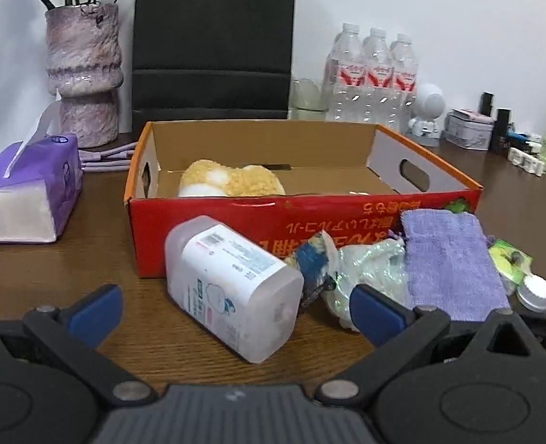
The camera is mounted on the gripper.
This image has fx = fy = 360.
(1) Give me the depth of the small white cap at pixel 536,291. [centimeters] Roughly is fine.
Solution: 27 cm from the camera.
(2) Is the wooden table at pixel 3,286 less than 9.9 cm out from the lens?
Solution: Nope
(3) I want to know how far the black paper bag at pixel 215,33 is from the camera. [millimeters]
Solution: The depth is 489 mm.
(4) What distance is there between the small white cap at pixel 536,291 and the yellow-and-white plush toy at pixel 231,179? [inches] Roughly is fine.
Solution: Roughly 12 in.
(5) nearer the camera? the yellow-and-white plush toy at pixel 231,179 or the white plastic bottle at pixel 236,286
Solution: The white plastic bottle is in front.
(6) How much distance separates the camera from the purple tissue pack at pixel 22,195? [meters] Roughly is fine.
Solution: About 0.26 m from the camera.
